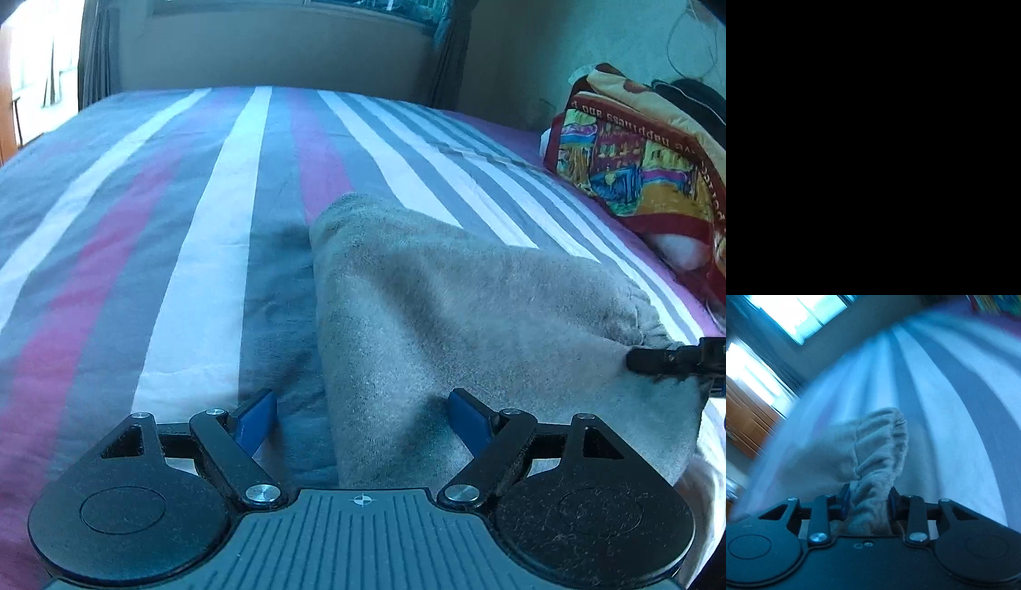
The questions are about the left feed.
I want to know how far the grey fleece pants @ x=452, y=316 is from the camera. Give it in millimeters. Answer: roughly 170 mm
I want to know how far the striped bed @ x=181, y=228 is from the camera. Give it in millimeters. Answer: roughly 248 mm
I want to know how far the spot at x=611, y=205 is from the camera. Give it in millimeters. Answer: roughly 598 mm
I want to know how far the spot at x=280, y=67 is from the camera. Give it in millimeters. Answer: roughly 1265 mm
